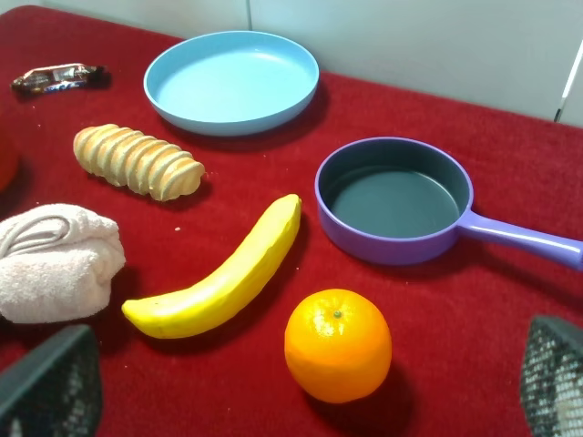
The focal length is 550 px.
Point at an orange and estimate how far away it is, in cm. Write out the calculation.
Location: (339, 345)
Edges: (337, 289), (337, 402)
Apparent span = 402 - 289 = 113 px
Physical span: about 7.7 cm
Depth = focal length * physical span / apparent span = 550 * 7.7 / 113 = 37.5 cm
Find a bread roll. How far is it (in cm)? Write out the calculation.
Location: (134, 159)
Edges: (74, 139), (198, 183)
Apparent span = sqrt((198 - 74)^2 + (183 - 139)^2) = 132 px
Physical span: about 14.1 cm
Depth = focal length * physical span / apparent span = 550 * 14.1 / 132 = 58.8 cm
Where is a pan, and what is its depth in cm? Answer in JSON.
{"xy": [395, 198], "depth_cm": 55.1}
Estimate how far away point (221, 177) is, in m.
0.582
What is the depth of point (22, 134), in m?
0.642
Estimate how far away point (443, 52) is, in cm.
66.0
